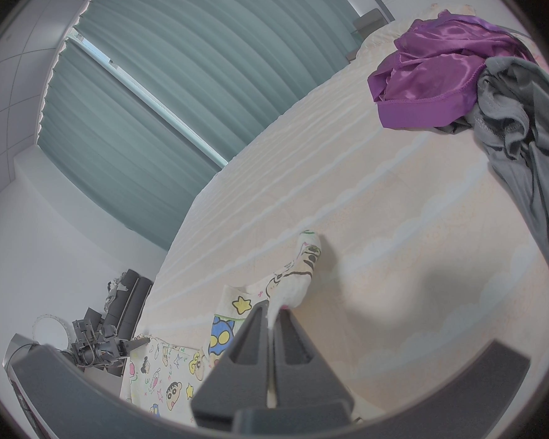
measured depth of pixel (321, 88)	66.8 cm
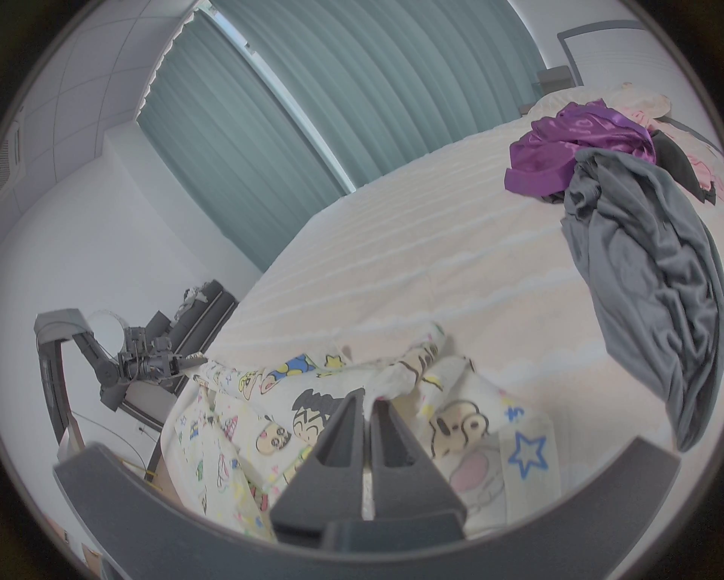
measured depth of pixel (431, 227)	31.6 cm
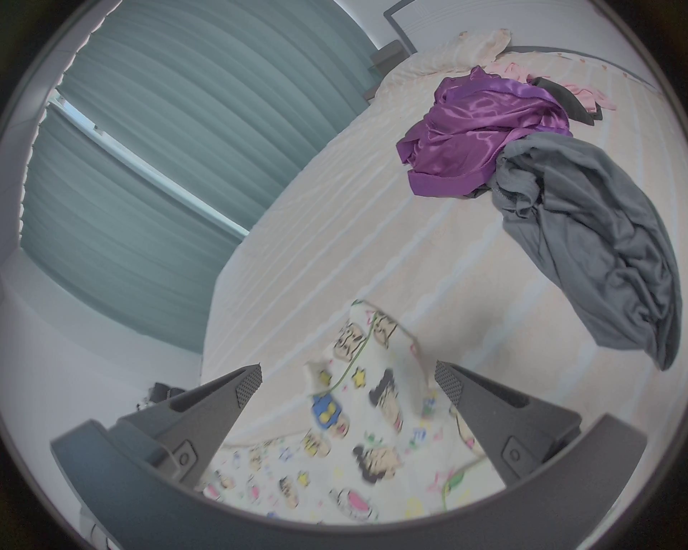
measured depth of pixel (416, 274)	22.1 cm
